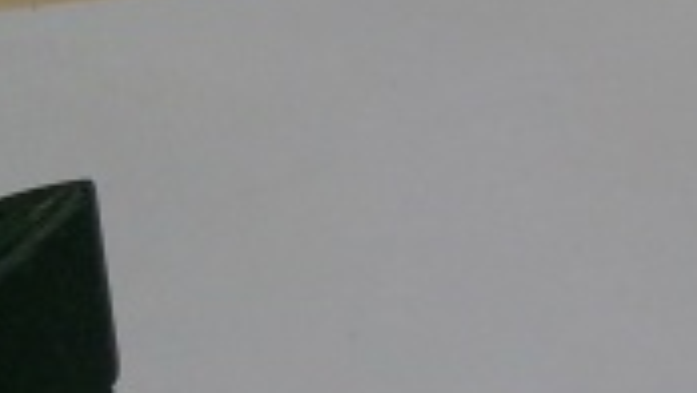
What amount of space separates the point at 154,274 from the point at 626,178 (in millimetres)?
168

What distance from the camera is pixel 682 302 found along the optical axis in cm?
26.1

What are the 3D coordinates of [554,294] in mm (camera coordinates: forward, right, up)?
(261, 64, -30)

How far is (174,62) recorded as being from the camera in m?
0.356

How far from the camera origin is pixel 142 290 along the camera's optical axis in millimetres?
257

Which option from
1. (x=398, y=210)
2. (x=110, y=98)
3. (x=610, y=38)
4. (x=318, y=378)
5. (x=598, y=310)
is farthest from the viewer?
(x=610, y=38)

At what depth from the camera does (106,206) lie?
285 millimetres

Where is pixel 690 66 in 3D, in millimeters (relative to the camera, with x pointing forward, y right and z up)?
(381, 157, 60)

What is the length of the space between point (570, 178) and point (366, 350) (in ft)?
0.369

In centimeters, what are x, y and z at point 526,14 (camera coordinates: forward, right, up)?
(41.1, 8.6, 8.8)

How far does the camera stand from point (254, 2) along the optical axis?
401 millimetres

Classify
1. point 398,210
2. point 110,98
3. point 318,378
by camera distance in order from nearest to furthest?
point 318,378 → point 398,210 → point 110,98

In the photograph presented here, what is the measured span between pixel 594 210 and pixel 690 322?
0.186 ft

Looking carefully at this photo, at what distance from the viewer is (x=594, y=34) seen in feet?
1.309

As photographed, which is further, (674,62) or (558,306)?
(674,62)

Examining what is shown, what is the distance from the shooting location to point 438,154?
31.6cm

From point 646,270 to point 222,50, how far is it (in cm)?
19.4

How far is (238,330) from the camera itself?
0.246 metres

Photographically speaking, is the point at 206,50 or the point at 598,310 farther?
the point at 206,50

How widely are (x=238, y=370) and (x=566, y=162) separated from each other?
0.491 feet

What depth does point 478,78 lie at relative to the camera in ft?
1.184

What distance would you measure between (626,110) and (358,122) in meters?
0.113

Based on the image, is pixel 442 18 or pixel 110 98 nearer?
pixel 110 98
